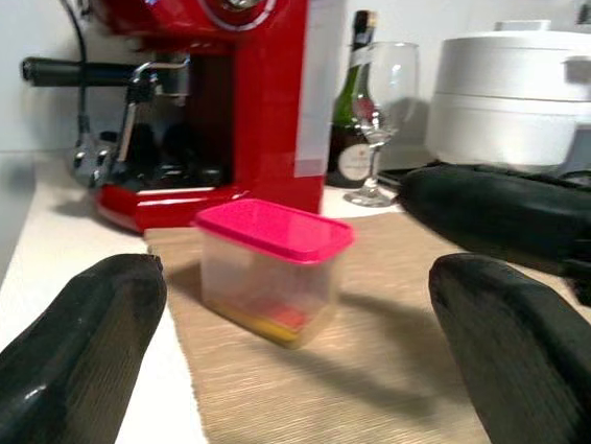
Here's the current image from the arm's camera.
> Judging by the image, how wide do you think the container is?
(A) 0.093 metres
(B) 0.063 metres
A
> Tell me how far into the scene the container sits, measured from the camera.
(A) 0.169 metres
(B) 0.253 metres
B
